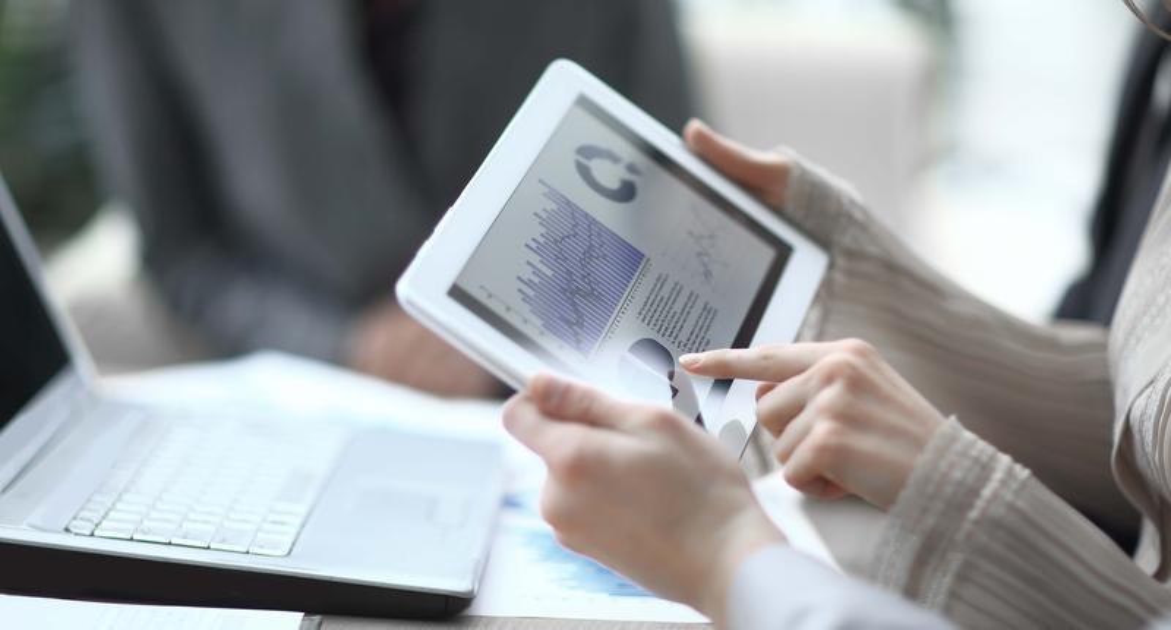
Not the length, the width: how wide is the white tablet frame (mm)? The estimated width of the white tablet frame is 205 mm.
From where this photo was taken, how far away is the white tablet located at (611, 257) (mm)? Along the camera's viewing axis, the white tablet located at (611, 257) is 877 mm out.
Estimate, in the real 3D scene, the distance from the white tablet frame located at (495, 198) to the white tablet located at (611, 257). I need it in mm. Taking depth into account, the white tablet frame located at (495, 198) and the white tablet located at (611, 257) are 73 mm apart.
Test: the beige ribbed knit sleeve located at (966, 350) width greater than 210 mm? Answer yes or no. No
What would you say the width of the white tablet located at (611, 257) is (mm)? The true width of the white tablet located at (611, 257) is 200 mm.
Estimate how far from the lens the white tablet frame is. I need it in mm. Along the camera's viewing axis, the white tablet frame is 854 mm out.
